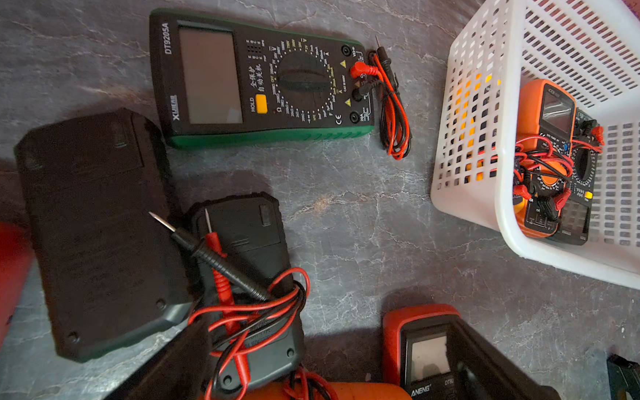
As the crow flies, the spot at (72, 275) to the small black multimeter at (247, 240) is 86 mm.
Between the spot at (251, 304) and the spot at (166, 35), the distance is 172 mm.
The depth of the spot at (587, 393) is 384 mm.
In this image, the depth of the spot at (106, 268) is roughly 129 mm.
